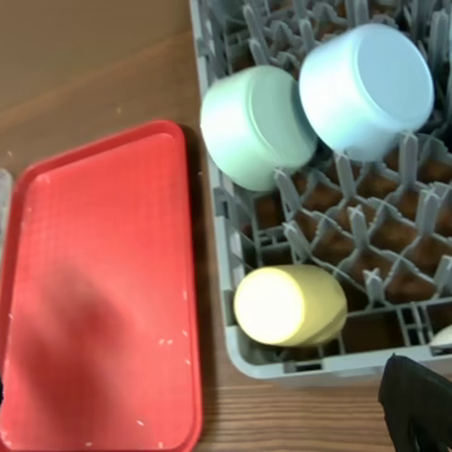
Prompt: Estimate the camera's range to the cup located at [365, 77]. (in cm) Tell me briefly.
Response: 32.2 cm, roughly.

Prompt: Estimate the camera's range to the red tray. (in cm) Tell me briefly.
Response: 48.7 cm, roughly.

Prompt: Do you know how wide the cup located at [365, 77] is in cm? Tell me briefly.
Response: Probably around 11.3 cm.

